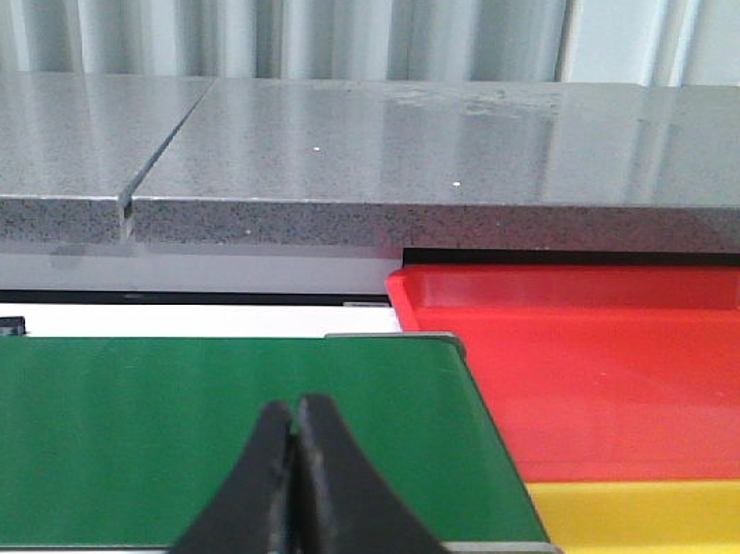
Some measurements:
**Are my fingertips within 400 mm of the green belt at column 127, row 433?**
Yes

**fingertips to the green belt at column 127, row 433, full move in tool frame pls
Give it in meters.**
left 0.073 / down 0.101 / forward 0.156

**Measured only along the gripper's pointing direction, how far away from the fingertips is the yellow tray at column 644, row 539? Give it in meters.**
0.158

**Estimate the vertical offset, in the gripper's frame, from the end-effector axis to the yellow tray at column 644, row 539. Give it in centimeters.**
down 16.3

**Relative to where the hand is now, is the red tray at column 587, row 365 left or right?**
right

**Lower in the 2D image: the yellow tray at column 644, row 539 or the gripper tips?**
The yellow tray at column 644, row 539

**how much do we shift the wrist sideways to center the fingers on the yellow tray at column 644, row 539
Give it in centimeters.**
right 16.4

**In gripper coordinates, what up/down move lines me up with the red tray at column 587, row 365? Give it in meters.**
down 0.161

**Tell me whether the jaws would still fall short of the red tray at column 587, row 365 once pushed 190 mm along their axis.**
Yes

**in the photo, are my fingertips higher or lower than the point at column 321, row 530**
Higher

